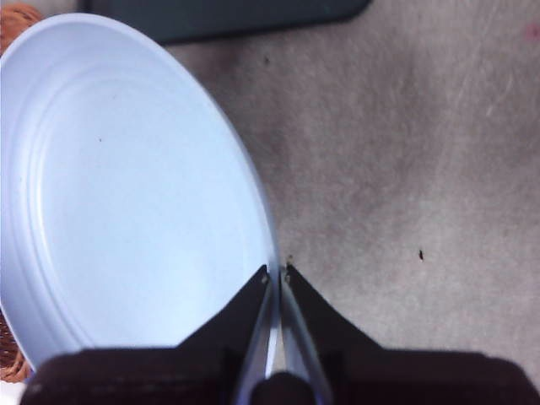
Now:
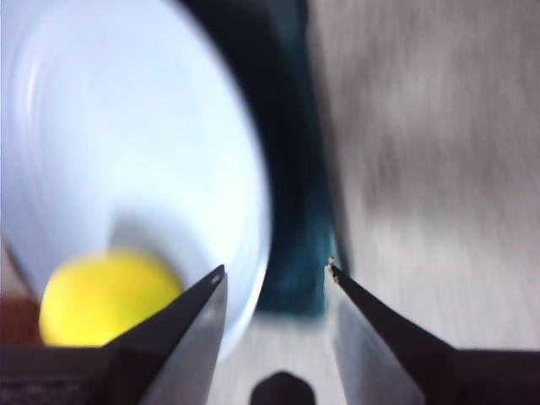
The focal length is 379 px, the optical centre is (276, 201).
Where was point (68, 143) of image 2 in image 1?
out of view
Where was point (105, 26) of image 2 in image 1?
out of view
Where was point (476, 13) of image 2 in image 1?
out of view
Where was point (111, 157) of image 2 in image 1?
out of view
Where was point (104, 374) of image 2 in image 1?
on the gripper
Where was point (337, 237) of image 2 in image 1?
out of view
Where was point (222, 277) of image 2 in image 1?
on the gripper
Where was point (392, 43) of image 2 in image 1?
out of view
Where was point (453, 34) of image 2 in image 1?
out of view
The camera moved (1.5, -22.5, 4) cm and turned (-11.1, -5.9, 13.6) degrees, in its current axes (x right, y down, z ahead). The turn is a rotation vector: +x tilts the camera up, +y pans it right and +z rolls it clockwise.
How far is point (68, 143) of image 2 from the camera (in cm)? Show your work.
Match in image 1: out of view, so can't triangulate
Depth by eye ≈ 20.8 cm
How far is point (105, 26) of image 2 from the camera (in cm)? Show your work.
Match in image 1: out of view, so can't triangulate
Depth by eye ≈ 16.6 cm
